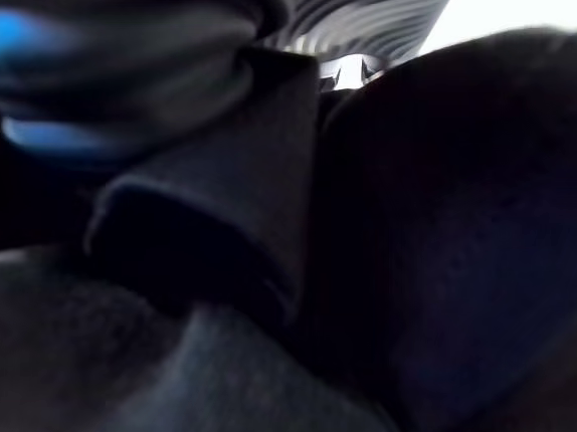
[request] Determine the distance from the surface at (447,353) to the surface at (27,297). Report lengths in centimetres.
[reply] 8.8 cm
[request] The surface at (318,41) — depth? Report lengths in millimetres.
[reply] 113 mm
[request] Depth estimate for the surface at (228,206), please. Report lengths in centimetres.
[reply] 6.4 cm
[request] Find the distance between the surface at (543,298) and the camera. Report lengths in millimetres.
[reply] 65 mm
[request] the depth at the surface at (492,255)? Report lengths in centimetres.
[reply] 7.1 cm
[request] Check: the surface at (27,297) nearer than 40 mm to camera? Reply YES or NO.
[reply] NO
